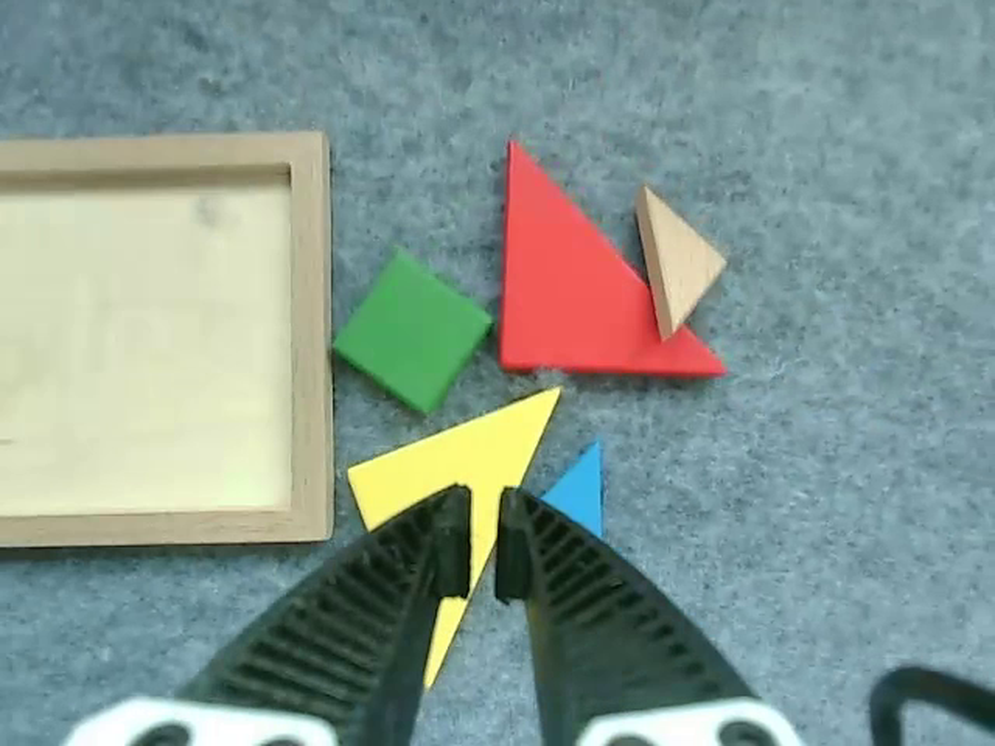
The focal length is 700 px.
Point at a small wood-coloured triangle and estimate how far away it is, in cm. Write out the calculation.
Position in the image: (677, 258)
Endpoints: (645, 264), (715, 250)
Span in pixels = √((715 − 645)² + (264 − 250)²) = 71 px
Physical span ≈ 2.1 cm
Depth = focal length × physical span ÷ span in pixels = 700 × 2.1 ÷ 71 = 20.7 cm
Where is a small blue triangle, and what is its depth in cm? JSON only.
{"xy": [579, 490], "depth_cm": 20.3}
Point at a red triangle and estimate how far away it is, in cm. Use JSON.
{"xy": [566, 297], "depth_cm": 20.6}
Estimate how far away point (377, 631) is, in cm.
8.8
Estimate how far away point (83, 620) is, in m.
0.21
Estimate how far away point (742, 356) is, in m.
0.21
